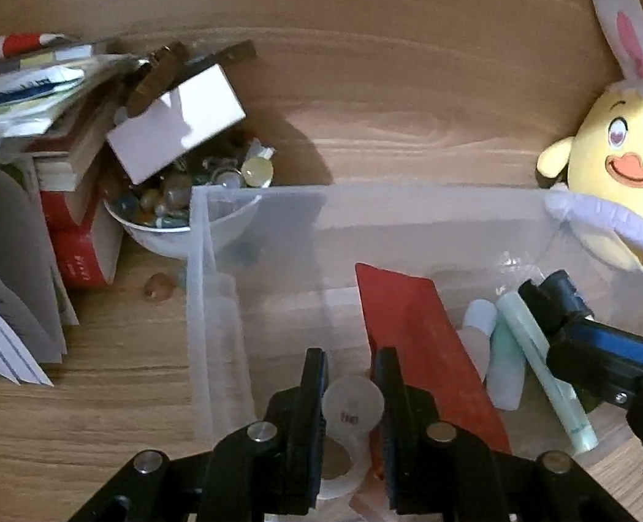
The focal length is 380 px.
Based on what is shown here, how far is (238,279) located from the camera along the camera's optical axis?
0.698ft

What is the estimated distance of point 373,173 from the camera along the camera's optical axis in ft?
1.043

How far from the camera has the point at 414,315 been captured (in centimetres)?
19.1

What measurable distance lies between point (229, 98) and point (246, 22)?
0.258 feet

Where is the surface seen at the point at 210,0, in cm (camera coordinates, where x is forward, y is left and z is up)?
(19.3, 7.5, 16.7)

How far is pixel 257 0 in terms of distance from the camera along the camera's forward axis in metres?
0.200

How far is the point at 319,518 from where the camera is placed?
0.459ft

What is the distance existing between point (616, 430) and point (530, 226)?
0.522 feet

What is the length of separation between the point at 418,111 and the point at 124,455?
1.019 ft

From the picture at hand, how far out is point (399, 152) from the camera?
30.9cm

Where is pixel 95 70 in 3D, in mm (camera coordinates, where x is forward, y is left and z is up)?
(132, 104, 85)

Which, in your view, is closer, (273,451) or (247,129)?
(273,451)

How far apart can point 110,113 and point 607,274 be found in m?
0.333

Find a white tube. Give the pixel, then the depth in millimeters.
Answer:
(352, 405), 101 millimeters

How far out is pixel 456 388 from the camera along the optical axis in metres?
0.154

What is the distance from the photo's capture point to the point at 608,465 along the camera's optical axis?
0.510 ft

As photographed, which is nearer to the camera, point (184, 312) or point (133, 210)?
point (133, 210)

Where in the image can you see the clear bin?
[255, 212]

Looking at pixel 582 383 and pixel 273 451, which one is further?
pixel 582 383
